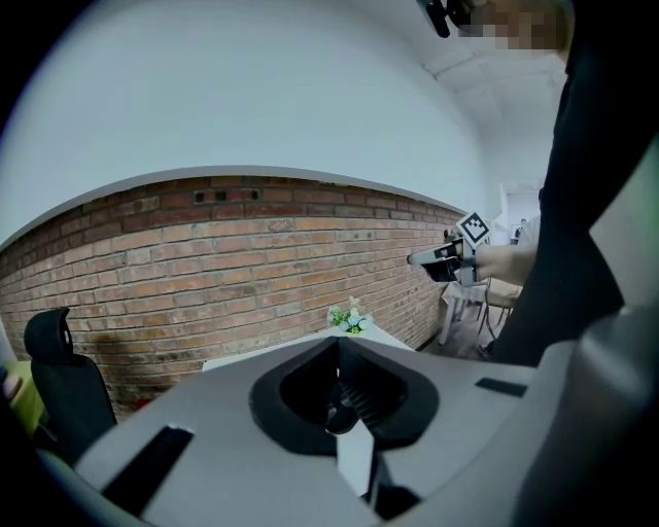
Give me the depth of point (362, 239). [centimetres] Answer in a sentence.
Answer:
From the viewpoint of this photo, point (362, 239) is 78.0 cm away.
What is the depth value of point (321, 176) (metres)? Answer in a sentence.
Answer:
In this image, the depth of point (321, 176) is roughly 0.522 m.
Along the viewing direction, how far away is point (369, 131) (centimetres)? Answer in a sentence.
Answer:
Looking through the camera, point (369, 131) is about 53.4 cm away.
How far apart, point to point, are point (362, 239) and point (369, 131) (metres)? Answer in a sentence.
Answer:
Going straight from point (362, 239) to point (369, 131) covers 0.503 m.
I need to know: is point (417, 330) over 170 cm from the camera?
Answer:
no
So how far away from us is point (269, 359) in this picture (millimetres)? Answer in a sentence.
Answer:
Point (269, 359) has a depth from the camera of 74 mm.
